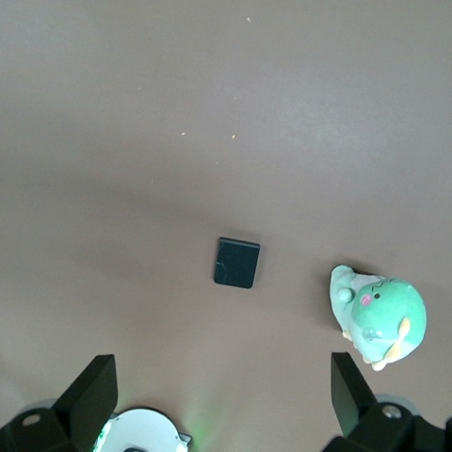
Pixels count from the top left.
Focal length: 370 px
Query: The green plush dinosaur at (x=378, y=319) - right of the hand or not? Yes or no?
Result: yes
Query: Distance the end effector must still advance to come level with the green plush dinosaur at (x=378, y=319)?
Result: Along the gripper's pointing direction, the green plush dinosaur at (x=378, y=319) lies ahead of the fingertips by 318 mm.
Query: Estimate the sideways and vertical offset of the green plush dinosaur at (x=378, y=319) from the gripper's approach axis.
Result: The alignment correction needed for the green plush dinosaur at (x=378, y=319) in the end effector's frame is 190 mm to the right and 103 mm down.
